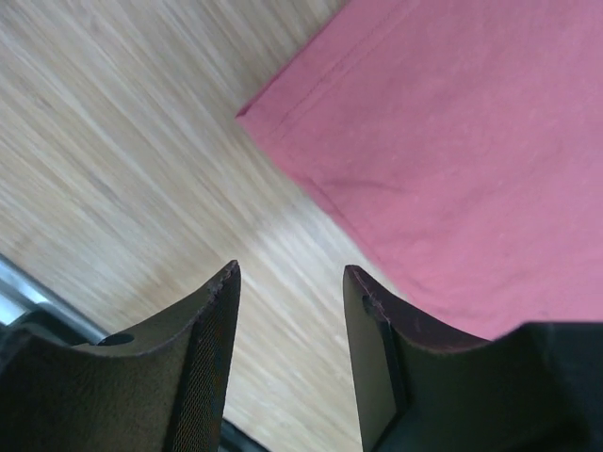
Prompt: How far does the hand need to go straight ahead to be even with the pink cloth at x=438, y=124?
Response: I'd say 7.2 cm.

Prompt: Which way must you shift to be aligned with the pink cloth at x=438, y=124: left or right?
Response: For the pink cloth at x=438, y=124, it's right.

